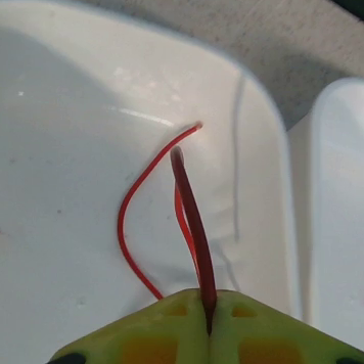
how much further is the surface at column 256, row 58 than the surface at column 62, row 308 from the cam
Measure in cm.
10.3 centimeters
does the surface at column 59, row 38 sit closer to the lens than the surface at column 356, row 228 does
Yes
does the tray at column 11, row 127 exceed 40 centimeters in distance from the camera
No
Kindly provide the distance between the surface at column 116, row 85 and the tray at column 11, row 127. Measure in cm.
5.9 centimeters
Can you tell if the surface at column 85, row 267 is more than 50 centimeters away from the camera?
No
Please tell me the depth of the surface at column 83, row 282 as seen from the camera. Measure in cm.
20.1 centimeters
